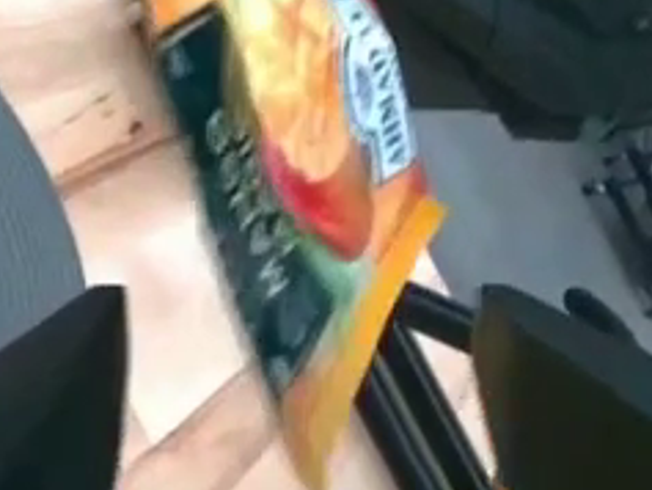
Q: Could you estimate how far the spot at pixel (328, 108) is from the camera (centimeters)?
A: about 13.4 centimeters
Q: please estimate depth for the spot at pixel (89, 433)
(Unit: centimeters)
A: about 8.6 centimeters
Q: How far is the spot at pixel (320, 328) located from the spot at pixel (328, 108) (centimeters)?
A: about 3.3 centimeters
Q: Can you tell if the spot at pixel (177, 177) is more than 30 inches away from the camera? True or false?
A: false
